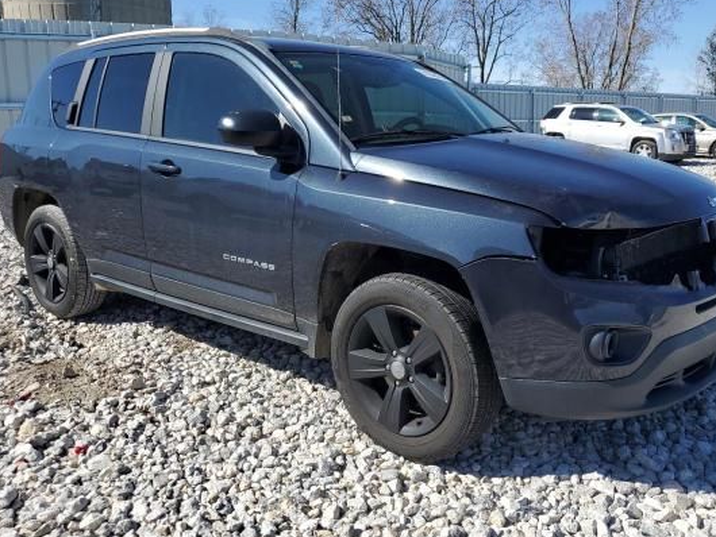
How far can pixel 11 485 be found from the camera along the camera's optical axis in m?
2.90

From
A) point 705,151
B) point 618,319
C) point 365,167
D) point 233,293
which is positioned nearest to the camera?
point 618,319

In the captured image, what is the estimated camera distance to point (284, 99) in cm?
327

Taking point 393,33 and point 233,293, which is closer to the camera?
point 233,293

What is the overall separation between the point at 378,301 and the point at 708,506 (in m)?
1.55

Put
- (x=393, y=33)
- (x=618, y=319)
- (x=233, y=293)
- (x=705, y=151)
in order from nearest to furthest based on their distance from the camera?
(x=618, y=319)
(x=233, y=293)
(x=705, y=151)
(x=393, y=33)

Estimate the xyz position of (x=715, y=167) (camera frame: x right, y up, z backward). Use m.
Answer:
(9.54, 2.69, -17.76)

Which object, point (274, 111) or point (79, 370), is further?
point (79, 370)

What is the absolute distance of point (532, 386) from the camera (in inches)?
103

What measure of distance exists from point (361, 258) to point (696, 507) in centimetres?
172

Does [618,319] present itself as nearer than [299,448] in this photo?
Yes

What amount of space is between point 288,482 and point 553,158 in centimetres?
184

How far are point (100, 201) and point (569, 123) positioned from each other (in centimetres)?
1654

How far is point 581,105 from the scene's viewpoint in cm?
1861

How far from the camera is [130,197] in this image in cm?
393

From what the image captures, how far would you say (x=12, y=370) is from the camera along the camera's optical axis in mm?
4083

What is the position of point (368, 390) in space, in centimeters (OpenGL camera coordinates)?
(5, -55, -309)

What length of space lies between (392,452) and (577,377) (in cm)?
95

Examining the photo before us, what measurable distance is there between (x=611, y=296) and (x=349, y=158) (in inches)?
50.3

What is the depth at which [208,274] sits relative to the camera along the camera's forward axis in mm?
3605

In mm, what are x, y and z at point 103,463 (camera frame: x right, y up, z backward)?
(-1121, -860, -3045)

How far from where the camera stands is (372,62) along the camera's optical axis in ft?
12.8

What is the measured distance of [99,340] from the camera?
455 cm
